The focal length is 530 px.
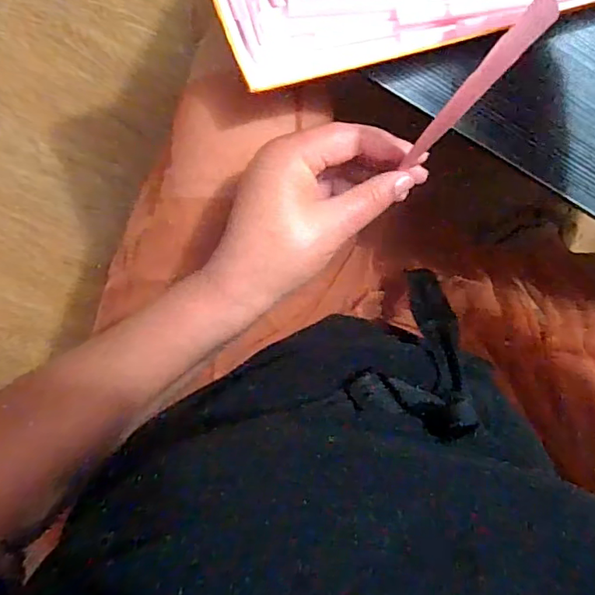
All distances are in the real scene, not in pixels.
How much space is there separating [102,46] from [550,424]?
2.650ft

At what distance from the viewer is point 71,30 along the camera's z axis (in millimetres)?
837

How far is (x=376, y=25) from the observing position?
1.036ft

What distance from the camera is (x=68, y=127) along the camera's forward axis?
2.868ft

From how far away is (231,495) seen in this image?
33.7 cm

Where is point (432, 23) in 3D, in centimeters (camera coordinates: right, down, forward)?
(8.7, -17.5, 30.8)

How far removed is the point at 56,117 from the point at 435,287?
697mm

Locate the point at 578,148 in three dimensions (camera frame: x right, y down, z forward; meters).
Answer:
(0.207, -0.108, 0.351)

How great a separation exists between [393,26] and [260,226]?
0.16m

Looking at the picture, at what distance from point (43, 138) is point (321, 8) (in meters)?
0.70

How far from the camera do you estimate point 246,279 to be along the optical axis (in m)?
0.29

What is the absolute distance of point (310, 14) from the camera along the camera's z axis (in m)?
0.31

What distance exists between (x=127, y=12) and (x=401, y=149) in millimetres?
692

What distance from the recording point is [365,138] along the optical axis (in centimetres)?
29.8

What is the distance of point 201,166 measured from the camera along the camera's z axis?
37.8 centimetres

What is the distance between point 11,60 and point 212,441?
77.9 cm

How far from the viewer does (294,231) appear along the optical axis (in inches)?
11.41

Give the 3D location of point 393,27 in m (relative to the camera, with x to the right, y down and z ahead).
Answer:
(0.062, -0.174, 0.315)
